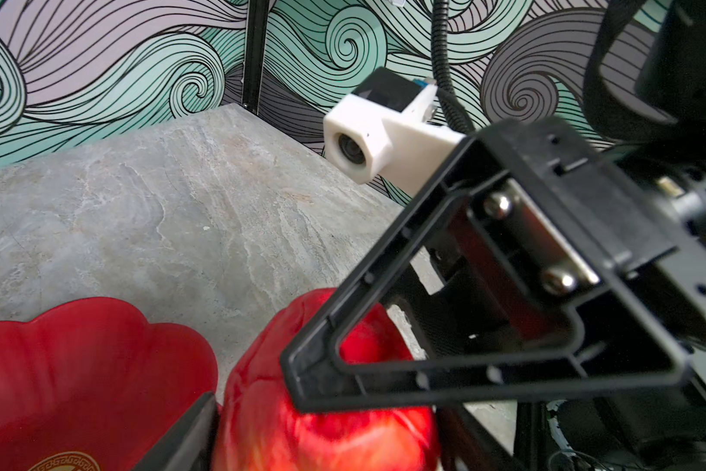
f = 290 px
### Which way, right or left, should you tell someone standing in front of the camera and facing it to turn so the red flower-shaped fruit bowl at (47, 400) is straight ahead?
right

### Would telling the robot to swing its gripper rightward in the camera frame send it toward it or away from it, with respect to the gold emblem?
away from it

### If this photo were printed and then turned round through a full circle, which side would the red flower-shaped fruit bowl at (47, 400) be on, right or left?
left

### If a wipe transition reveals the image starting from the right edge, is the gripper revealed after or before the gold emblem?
before

